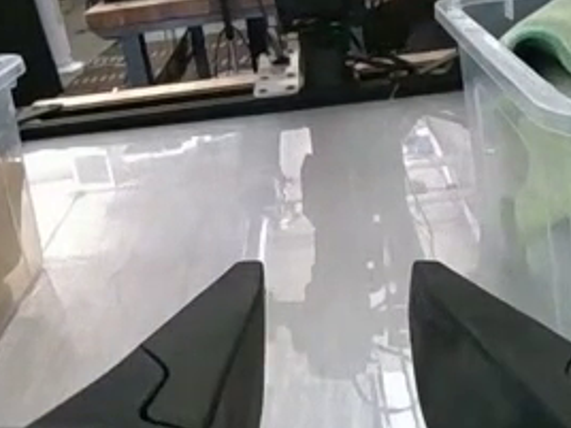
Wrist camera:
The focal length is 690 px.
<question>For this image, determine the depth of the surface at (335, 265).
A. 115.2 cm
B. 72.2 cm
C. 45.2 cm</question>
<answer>C.</answer>
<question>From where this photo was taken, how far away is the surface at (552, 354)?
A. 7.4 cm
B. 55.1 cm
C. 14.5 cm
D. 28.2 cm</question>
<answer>A.</answer>
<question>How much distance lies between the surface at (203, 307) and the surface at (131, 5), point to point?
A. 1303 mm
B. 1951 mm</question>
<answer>B.</answer>
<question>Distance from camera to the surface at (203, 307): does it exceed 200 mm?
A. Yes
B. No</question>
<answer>B.</answer>
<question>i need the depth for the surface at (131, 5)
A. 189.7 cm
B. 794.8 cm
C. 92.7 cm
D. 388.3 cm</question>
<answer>A.</answer>
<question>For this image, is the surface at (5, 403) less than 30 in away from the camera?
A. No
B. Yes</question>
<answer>B.</answer>
